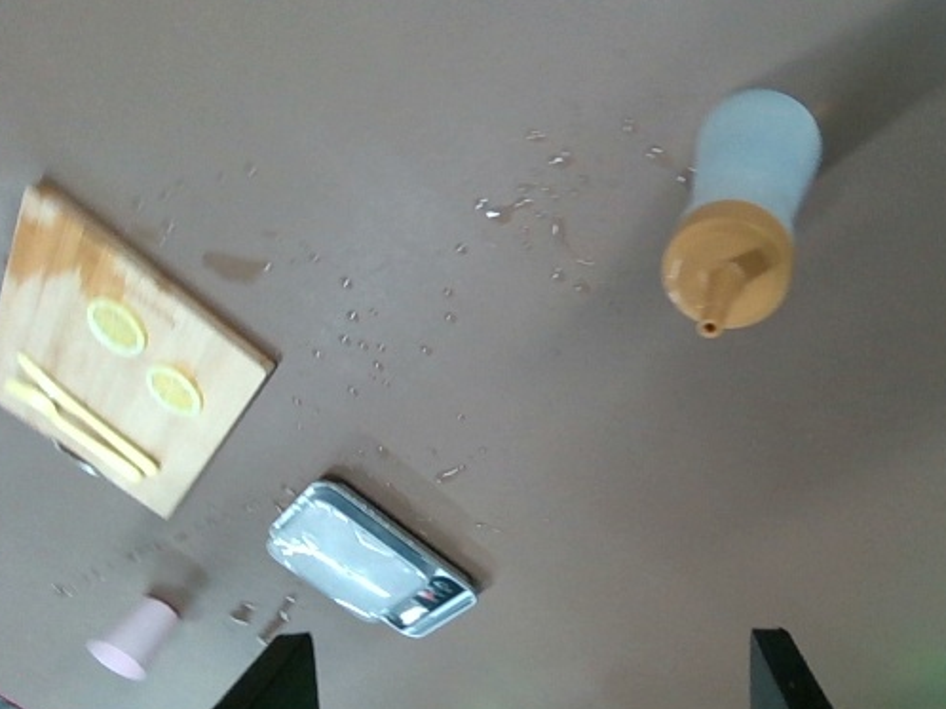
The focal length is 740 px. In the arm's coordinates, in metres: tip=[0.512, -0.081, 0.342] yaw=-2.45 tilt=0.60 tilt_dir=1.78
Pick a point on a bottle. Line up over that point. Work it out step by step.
Bottle: at (728, 259)
Where the gripper would land: (689, 256)
Gap right in the picture ≈ 0.016 m
Gap up in the picture ≈ 0.002 m
Picture right, in the arm's axes = (cos(yaw), sin(yaw)) = (cos(-2.45), sin(-2.45)) = (-0.770, -0.638)
Picture up, in the arm's axes = (-sin(yaw), cos(yaw)) = (0.638, -0.770)
Move = gap right × picture right + gap up × picture up = 0.016 × (-0.770, -0.638) + 0.002 × (0.638, -0.770) = (-0.011, -0.012) m
Target = tip + move = (0.512, -0.081) + (-0.011, -0.012) = (0.501, -0.093) m
Distance to move = √((-0.011)² + (-0.012)²) = 0.016 m
Lined up already (within 0.02 m)? 0.016 < 0.02, so yes
